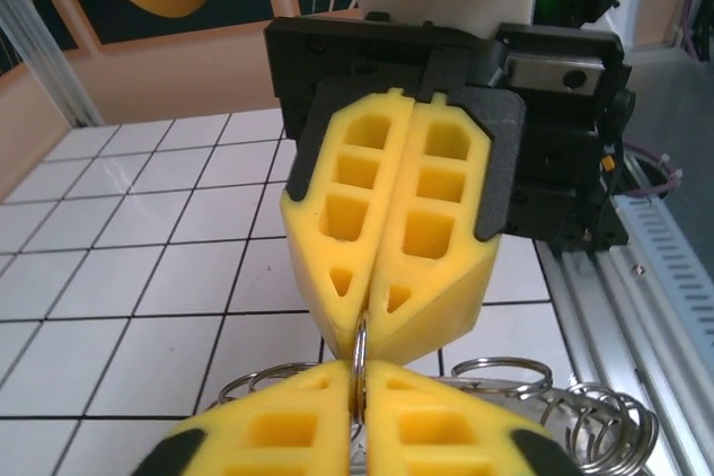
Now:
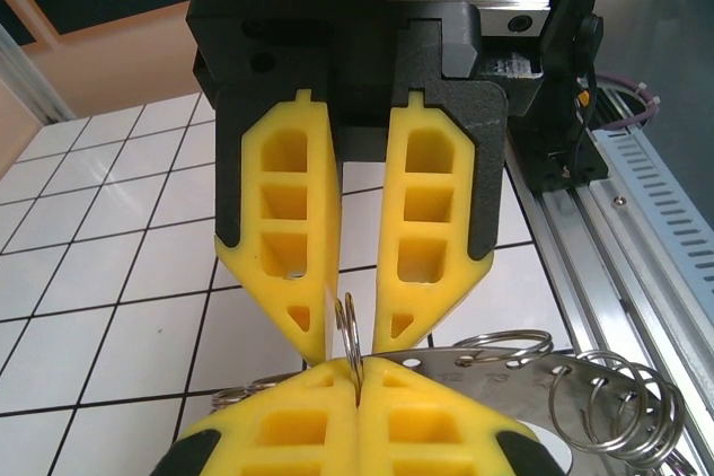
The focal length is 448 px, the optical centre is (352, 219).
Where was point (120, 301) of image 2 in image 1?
[134, 314]
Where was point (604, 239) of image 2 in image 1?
[621, 306]
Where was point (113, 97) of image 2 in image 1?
[143, 108]
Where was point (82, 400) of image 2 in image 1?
[88, 412]
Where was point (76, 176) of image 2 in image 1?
[100, 183]
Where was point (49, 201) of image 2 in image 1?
[71, 204]
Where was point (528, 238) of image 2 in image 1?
[546, 297]
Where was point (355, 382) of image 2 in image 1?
on the gripper
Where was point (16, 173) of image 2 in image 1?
[41, 172]
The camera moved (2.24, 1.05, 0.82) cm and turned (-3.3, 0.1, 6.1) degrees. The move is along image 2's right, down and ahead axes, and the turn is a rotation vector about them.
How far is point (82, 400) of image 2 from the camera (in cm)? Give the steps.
Match in image 1: (88, 412)
Lens distortion: small
Corrected for the turn = (88, 412) rotated by (3.3, -0.1, -6.1) degrees = (114, 408)
Parallax in x = 114 - 82 = 32 px
Pixels from centre = 114 - 352 = -238 px
Depth = (focal length × move right - pixels from centre × move ahead) / parallax = (448 × 2.24 - (-238) × 0.82) / 32 = (1003.52 - (-195.16)) / 32 = 1198.68 / 32 = 37.5 cm
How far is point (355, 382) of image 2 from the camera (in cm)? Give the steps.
Match in image 1: it moves with the camera, so can't triangulate
Estimated depth ≈ 8.0 cm
